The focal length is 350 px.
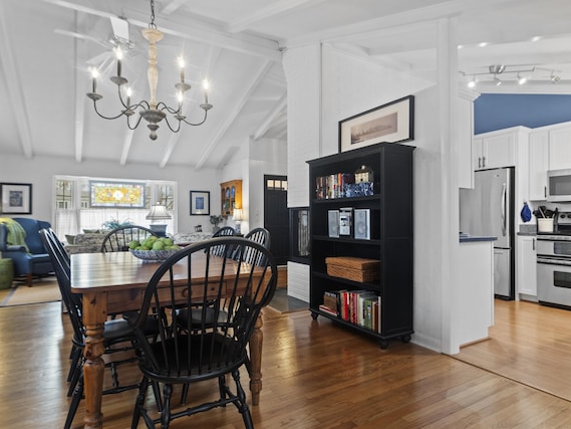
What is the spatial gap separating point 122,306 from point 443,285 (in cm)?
238

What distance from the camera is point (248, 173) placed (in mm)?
7878

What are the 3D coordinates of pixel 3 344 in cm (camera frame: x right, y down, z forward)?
(-241, 111, 293)

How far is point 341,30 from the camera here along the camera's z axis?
3.89 m

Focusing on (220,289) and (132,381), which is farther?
(132,381)

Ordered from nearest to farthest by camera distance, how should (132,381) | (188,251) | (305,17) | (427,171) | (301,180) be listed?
1. (188,251)
2. (132,381)
3. (427,171)
4. (305,17)
5. (301,180)

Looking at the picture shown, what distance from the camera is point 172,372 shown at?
56.2 inches

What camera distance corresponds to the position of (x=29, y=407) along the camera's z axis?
1966mm

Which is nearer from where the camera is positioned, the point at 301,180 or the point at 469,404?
the point at 469,404

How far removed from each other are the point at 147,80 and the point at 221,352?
524 centimetres

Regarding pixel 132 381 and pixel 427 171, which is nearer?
pixel 132 381

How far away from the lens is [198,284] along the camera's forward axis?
1706mm

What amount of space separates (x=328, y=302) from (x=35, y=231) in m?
5.98

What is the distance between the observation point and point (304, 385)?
225cm

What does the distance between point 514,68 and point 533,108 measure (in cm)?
104

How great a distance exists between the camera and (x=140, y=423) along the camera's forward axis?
1.82 metres

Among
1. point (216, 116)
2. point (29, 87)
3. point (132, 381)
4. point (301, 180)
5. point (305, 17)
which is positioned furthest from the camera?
point (216, 116)

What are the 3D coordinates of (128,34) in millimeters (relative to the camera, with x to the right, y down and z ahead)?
(-2018, -2315, 4441)

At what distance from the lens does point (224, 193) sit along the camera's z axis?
357 inches

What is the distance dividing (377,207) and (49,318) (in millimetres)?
3634

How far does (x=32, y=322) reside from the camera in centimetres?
356

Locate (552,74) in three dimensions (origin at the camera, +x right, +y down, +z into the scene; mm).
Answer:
(3261, -1705, 4295)

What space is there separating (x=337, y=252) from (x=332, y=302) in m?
0.61
